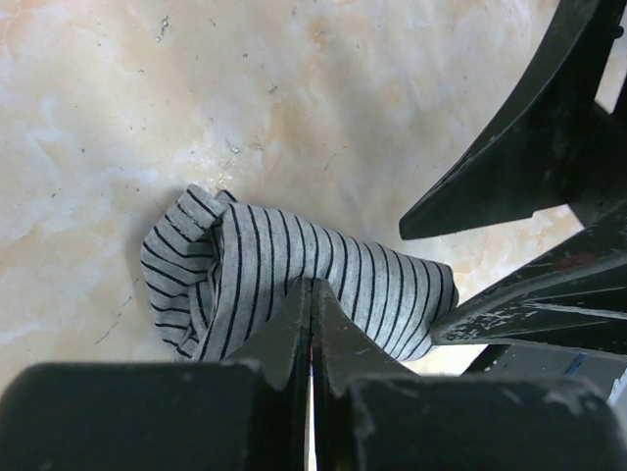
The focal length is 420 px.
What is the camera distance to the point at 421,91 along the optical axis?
23.5 centimetres

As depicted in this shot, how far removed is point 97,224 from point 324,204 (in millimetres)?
98

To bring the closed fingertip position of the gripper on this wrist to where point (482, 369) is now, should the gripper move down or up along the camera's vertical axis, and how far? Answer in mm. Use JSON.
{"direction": "down", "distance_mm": 65}

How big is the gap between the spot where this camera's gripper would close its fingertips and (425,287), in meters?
0.05

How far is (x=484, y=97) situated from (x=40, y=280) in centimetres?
25.5

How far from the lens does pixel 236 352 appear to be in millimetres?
88

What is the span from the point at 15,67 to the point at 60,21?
2.2 centimetres

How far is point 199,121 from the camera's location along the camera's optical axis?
169 millimetres

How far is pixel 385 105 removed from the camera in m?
0.22

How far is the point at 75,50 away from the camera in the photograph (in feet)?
0.48

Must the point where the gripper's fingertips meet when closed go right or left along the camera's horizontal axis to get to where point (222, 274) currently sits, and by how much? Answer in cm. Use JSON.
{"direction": "left", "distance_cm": 2.8}

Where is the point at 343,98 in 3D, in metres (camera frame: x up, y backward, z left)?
(0.067, -0.206, -0.015)

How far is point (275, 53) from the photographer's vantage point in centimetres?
18.7

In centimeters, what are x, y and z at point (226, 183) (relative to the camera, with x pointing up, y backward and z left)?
(2.1, -17.6, 3.6)

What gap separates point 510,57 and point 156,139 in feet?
0.78

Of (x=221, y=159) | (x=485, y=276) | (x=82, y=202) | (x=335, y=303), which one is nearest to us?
(x=335, y=303)

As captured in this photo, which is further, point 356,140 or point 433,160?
point 433,160

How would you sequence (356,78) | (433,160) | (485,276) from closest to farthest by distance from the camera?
1. (356,78)
2. (433,160)
3. (485,276)

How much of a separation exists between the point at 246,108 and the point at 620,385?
1.252 ft

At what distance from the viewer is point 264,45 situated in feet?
0.60

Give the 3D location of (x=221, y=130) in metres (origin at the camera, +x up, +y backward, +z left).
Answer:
(0.043, -0.174, 0.038)

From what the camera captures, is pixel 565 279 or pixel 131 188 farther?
pixel 131 188

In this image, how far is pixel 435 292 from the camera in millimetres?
166

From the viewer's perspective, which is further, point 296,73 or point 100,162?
point 296,73

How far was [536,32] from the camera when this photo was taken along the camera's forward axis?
29.4 centimetres

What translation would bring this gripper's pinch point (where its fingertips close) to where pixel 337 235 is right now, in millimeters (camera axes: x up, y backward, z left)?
(19, -15, -10)

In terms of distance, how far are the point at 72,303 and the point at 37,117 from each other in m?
0.06
